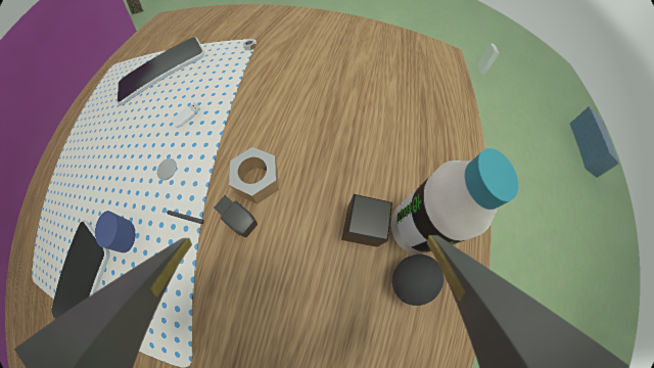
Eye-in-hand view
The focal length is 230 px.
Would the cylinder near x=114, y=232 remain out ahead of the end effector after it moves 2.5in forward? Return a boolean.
false
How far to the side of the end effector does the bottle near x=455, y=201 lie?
7.8cm to the right, approximately.
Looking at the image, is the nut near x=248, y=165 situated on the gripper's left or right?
The answer is left.
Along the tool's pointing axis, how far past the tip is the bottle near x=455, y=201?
Estimated 2.5cm.
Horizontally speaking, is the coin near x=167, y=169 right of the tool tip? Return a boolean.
false
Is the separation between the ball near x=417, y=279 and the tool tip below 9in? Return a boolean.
true
